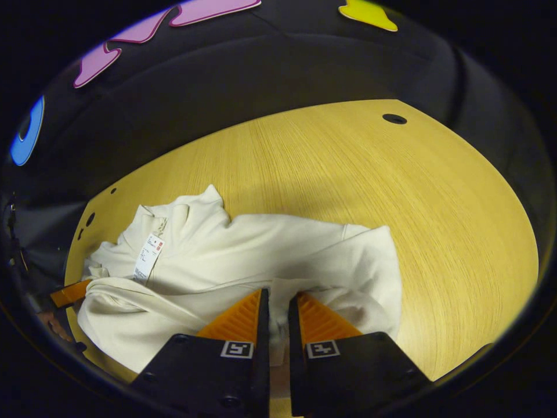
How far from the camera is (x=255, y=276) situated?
0.16m

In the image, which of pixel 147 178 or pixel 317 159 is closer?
pixel 317 159

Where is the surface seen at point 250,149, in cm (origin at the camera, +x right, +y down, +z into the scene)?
(-5.0, -12.4, 32.4)

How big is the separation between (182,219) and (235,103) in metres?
0.31

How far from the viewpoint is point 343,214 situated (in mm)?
198

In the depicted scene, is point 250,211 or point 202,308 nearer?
point 202,308

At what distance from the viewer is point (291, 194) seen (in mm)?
234

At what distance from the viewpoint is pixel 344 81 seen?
329 millimetres

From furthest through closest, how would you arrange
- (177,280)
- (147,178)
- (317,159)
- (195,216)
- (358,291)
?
(147,178)
(317,159)
(195,216)
(177,280)
(358,291)

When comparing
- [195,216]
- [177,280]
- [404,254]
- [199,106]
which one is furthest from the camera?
[199,106]

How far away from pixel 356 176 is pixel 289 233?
0.418ft

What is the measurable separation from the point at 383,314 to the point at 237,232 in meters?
0.17

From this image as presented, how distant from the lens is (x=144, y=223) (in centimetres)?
23.9

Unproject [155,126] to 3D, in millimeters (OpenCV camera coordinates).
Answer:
(-278, -217, 315)

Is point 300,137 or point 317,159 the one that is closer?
point 317,159

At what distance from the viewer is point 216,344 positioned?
60mm

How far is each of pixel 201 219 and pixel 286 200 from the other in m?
0.11

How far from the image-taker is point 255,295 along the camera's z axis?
128mm

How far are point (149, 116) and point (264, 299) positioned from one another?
43.8cm

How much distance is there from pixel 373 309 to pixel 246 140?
371 mm

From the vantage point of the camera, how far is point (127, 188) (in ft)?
1.19

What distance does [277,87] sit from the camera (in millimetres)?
325

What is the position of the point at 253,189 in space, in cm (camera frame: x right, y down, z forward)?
(-3.5, -3.1, 25.4)
